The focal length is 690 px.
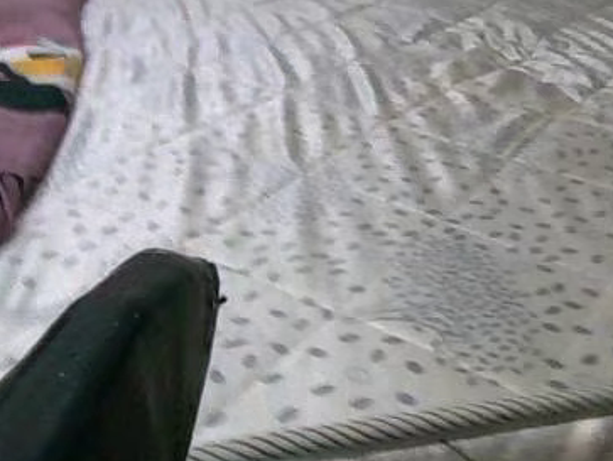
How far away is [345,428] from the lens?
25.7 centimetres

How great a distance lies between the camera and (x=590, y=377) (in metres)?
0.276

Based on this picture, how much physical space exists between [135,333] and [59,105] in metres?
0.433

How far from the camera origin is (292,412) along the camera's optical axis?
0.264 m

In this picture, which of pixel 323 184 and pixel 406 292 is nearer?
pixel 406 292

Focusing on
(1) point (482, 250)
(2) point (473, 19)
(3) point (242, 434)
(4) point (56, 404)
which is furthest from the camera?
(2) point (473, 19)

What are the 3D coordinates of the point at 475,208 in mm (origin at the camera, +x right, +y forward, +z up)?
(99, 393, 13)

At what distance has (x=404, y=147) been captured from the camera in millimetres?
459

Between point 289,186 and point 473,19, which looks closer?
point 289,186

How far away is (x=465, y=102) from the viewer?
0.532 metres

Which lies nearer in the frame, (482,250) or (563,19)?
(482,250)

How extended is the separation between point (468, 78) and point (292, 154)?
214 mm

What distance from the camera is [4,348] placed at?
29.3 centimetres

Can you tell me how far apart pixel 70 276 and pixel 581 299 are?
24.3 centimetres

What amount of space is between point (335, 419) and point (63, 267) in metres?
0.157

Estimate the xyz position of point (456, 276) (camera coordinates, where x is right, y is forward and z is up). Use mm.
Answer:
(75, 336, -23)

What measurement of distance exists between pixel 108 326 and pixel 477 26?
714mm

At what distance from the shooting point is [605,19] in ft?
2.520

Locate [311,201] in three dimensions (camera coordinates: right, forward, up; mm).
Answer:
(4, 397, 16)

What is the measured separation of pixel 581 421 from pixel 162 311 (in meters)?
0.226

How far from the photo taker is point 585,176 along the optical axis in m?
0.428

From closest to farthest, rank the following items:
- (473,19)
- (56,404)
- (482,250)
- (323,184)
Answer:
(56,404)
(482,250)
(323,184)
(473,19)

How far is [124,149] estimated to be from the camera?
44.7cm
